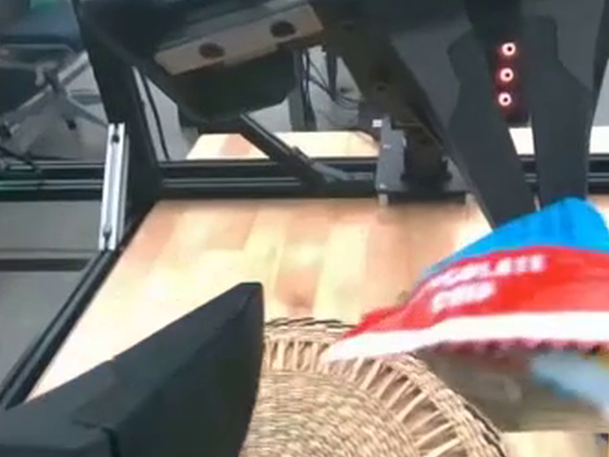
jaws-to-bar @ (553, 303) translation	Right by 1.0 centimetres, up by 2.1 centimetres, back by 3.3 centimetres.
